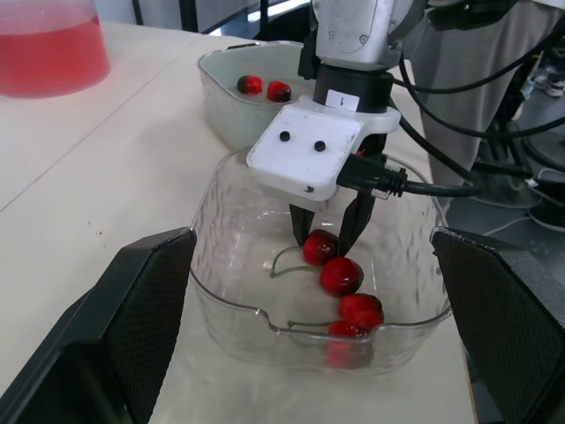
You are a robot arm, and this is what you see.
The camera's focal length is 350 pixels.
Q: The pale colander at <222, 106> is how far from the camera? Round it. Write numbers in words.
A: Thirty-five centimetres
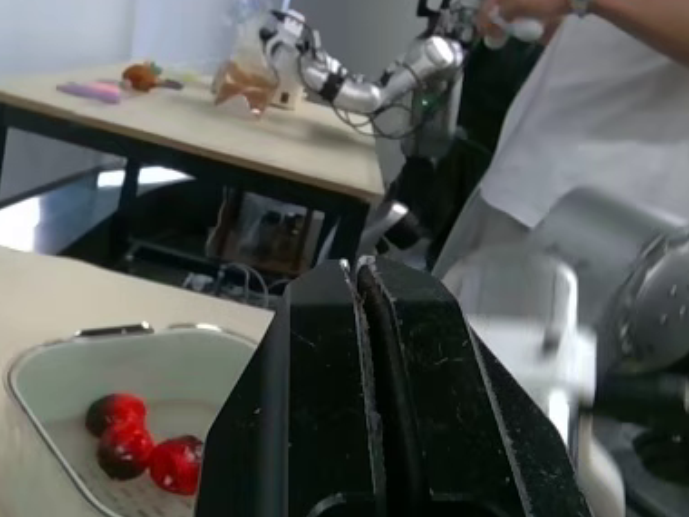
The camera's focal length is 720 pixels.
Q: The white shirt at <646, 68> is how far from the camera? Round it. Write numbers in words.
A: Ninety-four centimetres
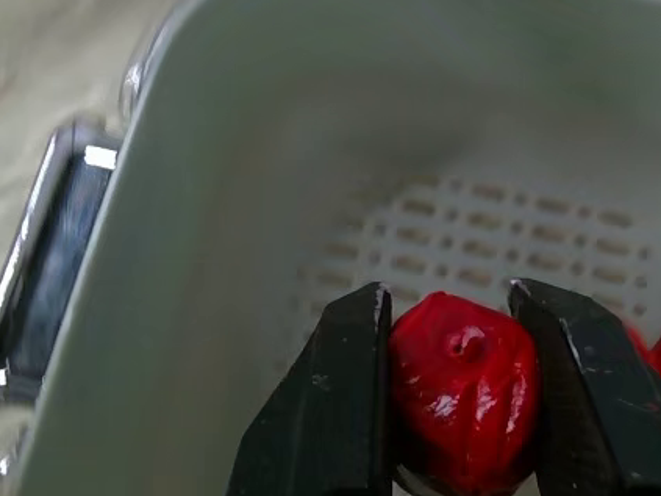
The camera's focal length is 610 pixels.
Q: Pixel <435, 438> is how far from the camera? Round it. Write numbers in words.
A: Seven centimetres
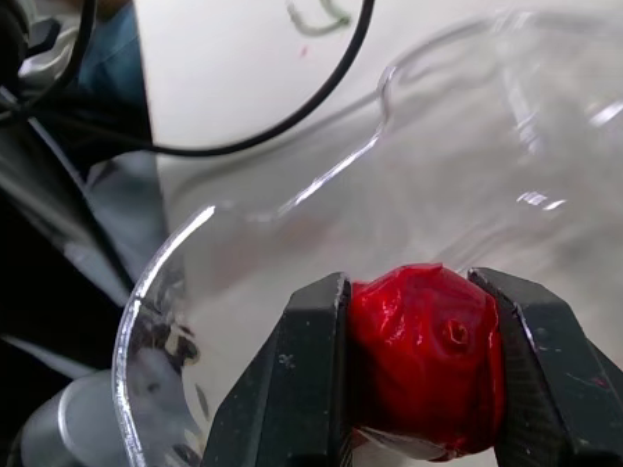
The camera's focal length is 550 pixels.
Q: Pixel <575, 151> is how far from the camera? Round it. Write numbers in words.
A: Twenty-one centimetres
